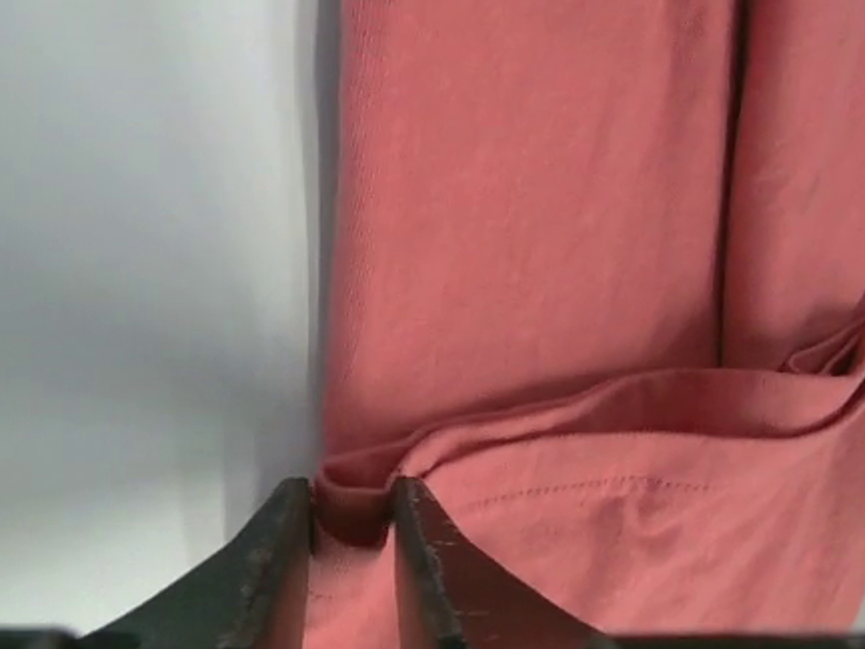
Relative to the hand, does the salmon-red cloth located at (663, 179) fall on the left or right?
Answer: right
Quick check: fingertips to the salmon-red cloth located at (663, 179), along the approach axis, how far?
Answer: ~69 mm
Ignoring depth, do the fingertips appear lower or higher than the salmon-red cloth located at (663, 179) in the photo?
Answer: lower
